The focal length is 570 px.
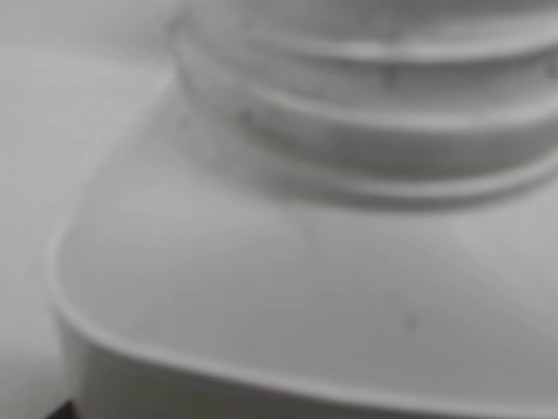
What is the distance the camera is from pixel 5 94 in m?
0.26

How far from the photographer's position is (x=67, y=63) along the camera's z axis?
283mm

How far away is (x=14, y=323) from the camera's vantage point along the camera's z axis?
182 mm

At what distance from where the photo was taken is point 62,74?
27.7 centimetres

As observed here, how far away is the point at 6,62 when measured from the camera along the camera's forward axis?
0.28 m
